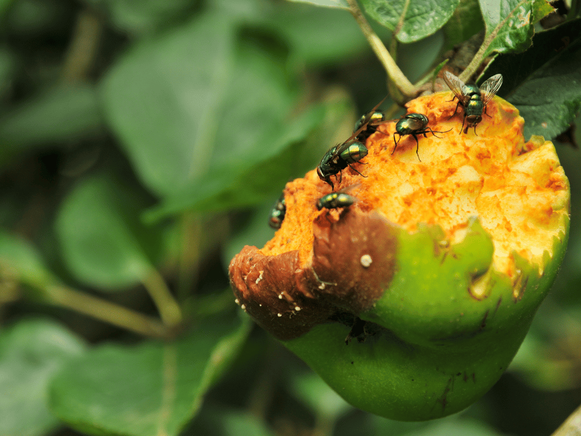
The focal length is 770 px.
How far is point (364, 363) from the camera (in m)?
0.143
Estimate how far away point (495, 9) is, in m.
0.143
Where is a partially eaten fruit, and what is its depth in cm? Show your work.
Location: (415, 262)
Opposite edges: (299, 355), (552, 150)
Size in pixels = sqrt((552 - 299)^2 + (355 - 150)^2) = 326 px
Physical size ≈ 5.7 cm
Depth = focal length * physical size / size in pixels = 770 * 5.7 / 326 = 13.5 cm
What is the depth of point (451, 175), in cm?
13.5
